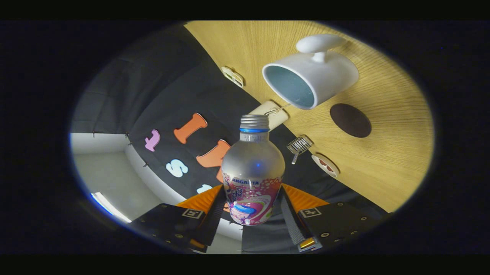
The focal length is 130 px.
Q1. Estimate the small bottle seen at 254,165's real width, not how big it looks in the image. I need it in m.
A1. 0.057

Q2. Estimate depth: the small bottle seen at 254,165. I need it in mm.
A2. 99

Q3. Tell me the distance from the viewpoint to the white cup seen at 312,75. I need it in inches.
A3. 2.7

